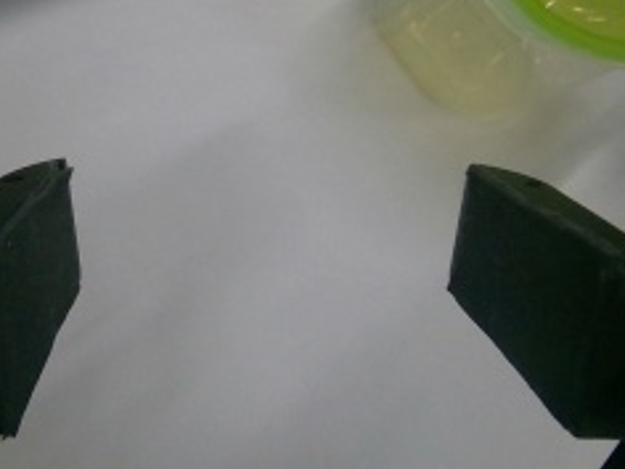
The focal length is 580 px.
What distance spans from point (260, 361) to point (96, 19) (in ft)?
0.393

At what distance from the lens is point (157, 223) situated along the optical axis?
6.42 inches

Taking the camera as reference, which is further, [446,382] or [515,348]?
[446,382]

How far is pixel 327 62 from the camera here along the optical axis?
211 mm

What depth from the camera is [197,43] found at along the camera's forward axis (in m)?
0.190

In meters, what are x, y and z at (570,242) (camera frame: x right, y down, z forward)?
(0.036, 0.001, 0.086)

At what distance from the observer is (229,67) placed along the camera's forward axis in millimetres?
192

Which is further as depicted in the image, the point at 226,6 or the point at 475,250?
the point at 226,6

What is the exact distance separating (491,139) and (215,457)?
0.157 metres

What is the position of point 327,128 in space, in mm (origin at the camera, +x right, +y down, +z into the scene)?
(4, -37, 201)

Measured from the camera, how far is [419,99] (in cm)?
22.4

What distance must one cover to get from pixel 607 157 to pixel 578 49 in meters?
0.104

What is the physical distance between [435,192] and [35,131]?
13.5 cm

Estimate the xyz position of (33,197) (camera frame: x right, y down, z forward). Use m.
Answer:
(-0.043, -0.006, 0.084)

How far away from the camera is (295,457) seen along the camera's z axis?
0.158 meters

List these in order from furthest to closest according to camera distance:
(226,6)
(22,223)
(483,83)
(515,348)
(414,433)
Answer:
(483,83)
(226,6)
(414,433)
(515,348)
(22,223)

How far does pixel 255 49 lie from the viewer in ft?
0.655

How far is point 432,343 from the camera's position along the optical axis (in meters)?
0.189

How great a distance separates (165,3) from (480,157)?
0.128 metres

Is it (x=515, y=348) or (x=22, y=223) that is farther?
(x=515, y=348)

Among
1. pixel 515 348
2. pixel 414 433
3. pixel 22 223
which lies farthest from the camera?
pixel 414 433

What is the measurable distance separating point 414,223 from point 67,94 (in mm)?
121

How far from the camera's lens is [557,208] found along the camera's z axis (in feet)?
0.304
